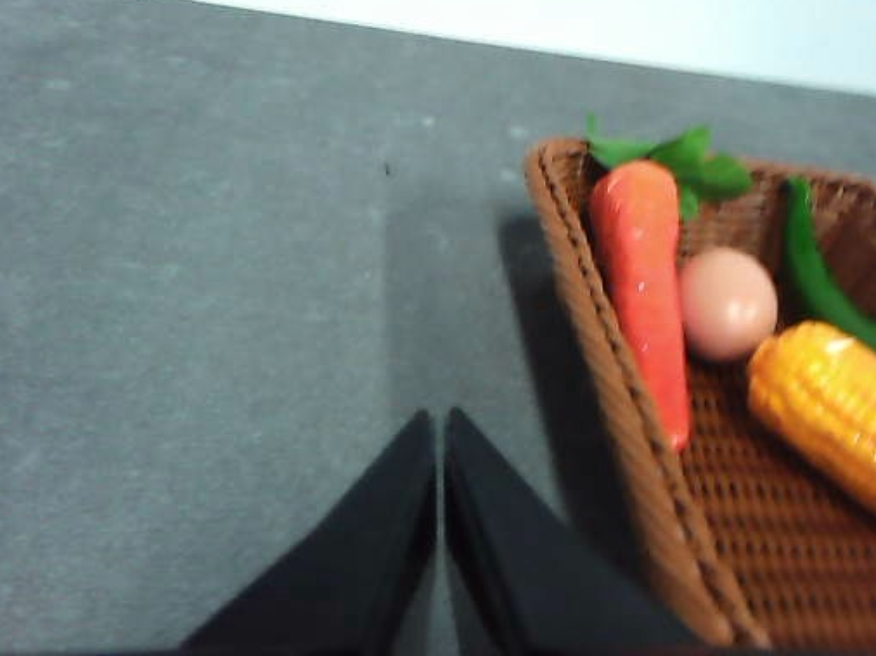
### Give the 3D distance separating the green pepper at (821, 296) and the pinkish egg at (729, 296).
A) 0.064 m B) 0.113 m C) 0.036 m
A)

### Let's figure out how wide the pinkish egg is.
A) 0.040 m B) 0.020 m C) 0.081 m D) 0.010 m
A)

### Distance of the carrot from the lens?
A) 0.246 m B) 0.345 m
B)

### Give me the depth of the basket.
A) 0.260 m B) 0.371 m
A)

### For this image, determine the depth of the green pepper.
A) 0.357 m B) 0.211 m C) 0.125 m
A)

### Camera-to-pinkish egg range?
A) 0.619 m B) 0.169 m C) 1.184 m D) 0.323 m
D)

